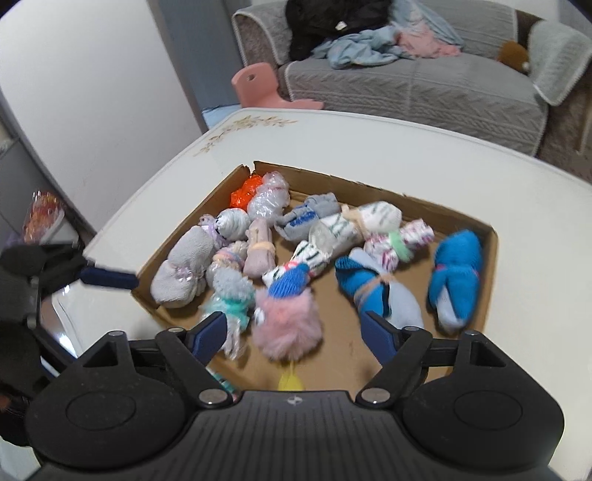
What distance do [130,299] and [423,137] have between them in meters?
0.514

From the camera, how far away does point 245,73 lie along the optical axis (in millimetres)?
953

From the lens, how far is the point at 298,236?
279 mm

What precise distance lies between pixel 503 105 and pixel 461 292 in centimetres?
95.2

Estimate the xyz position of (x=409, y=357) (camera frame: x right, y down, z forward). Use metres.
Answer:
(0.034, 0.031, 0.071)

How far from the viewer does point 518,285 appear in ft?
0.712

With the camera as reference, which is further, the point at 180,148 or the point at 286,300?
the point at 180,148

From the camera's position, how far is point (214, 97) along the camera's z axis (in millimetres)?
1992

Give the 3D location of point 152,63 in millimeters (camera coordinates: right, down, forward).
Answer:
(-709, -954, 994)

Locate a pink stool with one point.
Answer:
(266,87)

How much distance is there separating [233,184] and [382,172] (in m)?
0.205

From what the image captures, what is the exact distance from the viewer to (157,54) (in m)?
0.989

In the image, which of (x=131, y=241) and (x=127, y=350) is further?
(x=131, y=241)

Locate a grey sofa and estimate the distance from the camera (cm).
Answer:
[407,85], 83.6 cm

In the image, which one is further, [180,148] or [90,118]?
[180,148]

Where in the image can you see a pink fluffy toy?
(287, 320)

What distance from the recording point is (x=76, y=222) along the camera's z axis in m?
1.144

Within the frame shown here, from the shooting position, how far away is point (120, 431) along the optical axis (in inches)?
1.55

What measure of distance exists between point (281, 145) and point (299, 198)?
16.5cm

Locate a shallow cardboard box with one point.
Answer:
(492, 259)

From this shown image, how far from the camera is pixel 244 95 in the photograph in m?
0.966
